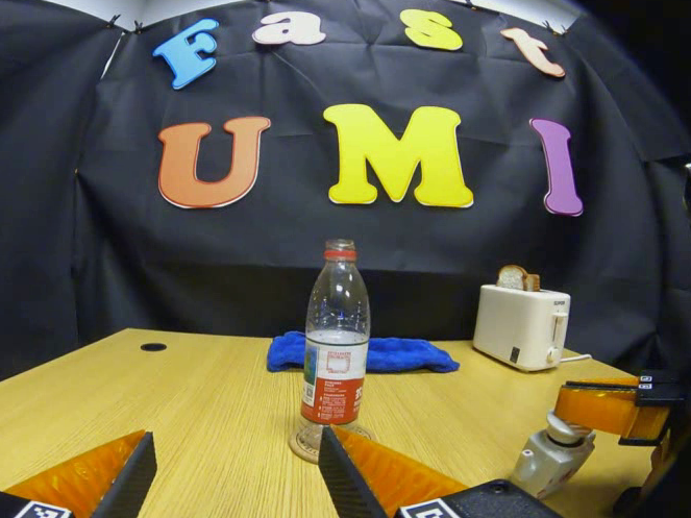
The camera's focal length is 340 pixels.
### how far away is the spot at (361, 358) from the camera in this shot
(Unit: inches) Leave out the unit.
10.6

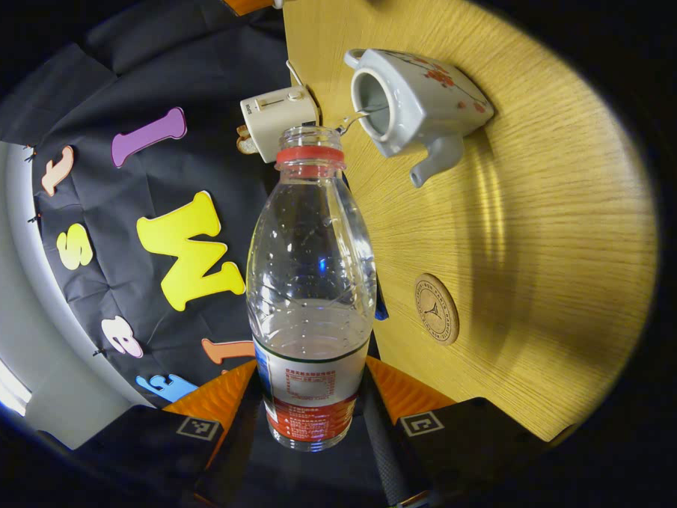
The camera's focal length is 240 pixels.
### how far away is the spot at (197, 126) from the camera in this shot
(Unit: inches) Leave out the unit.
19.5

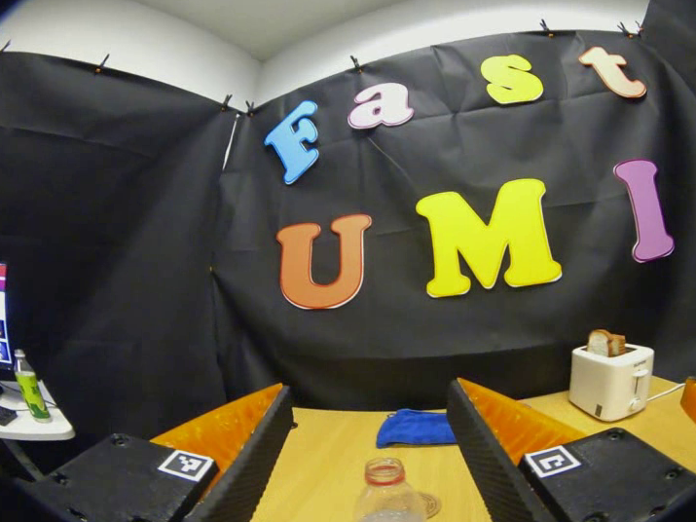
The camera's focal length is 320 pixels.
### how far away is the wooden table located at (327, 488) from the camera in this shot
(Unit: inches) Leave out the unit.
14.2

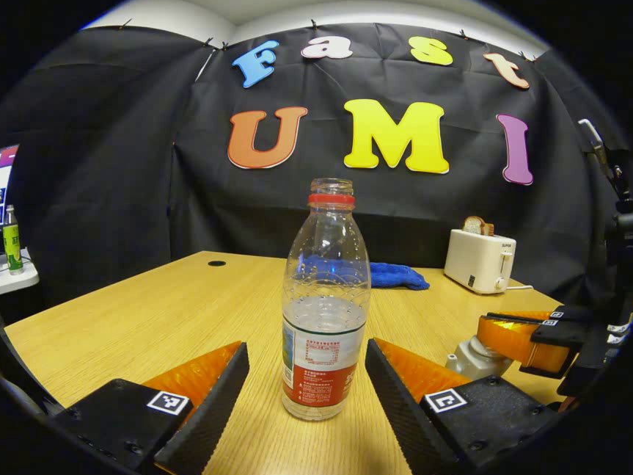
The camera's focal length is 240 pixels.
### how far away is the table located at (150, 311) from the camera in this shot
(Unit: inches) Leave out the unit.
11.7

